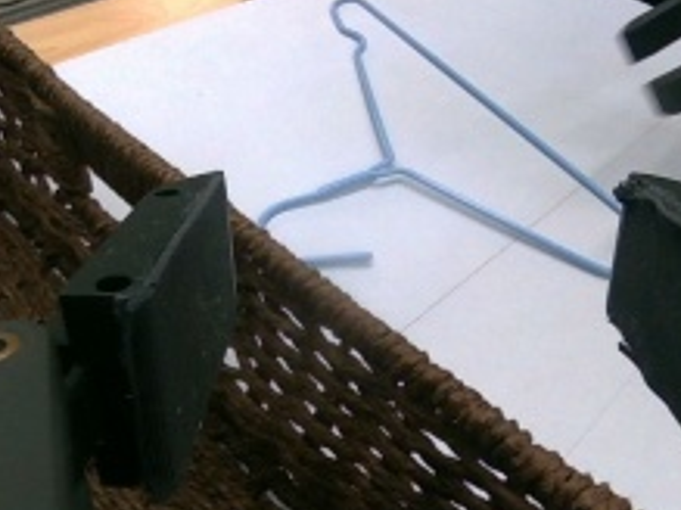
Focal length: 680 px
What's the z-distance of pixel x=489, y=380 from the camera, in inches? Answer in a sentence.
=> Seen from the camera, pixel x=489, y=380 lies at a depth of 11.8 in.
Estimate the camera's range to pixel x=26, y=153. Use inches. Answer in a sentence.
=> Measured from the camera, pixel x=26, y=153 is 11.3 in away.
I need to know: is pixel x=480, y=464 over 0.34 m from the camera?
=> No
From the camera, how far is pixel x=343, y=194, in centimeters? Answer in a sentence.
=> From the lens, pixel x=343, y=194 is about 38.3 cm away.
